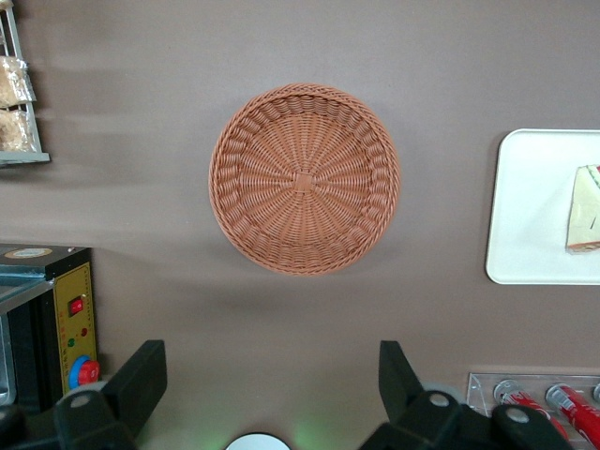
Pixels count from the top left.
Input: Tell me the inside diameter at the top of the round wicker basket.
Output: ~28 centimeters.
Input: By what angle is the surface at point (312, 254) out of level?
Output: ~45 deg.
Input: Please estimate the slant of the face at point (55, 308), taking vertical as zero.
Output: ~7 deg.
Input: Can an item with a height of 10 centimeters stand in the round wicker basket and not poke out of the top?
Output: No.
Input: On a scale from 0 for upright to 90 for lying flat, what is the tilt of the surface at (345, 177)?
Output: ~89 deg.
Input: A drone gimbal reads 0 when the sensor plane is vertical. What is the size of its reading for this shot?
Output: ~80 deg.
